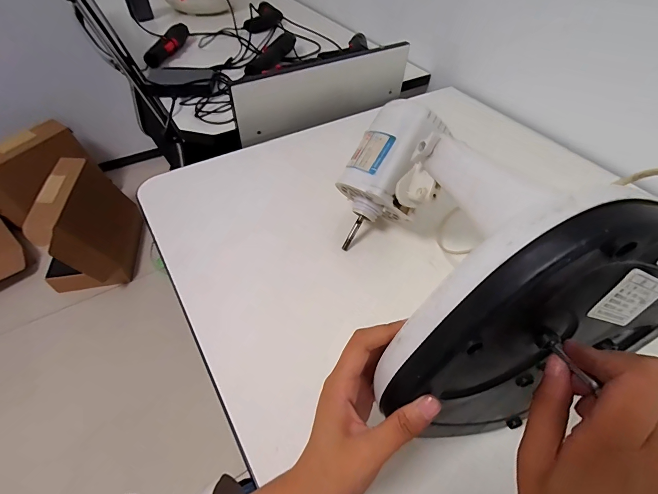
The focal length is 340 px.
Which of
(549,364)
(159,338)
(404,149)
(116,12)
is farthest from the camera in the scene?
(159,338)

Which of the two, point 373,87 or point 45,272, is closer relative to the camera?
point 373,87

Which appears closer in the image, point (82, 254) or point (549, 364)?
point (549, 364)

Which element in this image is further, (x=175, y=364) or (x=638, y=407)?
(x=175, y=364)

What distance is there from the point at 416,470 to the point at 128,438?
1463 millimetres

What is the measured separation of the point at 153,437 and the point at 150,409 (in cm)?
11.0

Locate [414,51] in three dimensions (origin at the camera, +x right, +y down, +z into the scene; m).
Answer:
(0.220, -0.504, 0.877)

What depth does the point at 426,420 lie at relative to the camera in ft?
0.700

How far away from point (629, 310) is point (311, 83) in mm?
630

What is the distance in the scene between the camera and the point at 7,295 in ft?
3.826

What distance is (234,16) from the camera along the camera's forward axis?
944 millimetres

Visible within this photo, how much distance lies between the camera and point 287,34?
0.826m

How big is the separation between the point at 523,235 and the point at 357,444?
15.9 centimetres

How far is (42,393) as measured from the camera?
1.200m

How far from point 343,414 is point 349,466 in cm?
3.0

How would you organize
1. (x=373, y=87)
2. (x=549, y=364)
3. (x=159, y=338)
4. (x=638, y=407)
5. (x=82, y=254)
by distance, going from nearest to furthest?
(x=638, y=407) < (x=549, y=364) < (x=373, y=87) < (x=82, y=254) < (x=159, y=338)

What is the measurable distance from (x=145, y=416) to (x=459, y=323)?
1.554m

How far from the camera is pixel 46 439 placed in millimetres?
1208

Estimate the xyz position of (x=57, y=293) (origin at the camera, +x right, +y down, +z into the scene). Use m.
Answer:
(-0.947, 0.163, 1.187)

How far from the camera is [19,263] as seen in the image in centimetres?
117.6

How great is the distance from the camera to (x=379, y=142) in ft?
1.347

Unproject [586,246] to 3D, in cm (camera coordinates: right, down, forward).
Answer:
(11.9, 0.0, 15.8)

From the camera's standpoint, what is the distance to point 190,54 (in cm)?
86.6
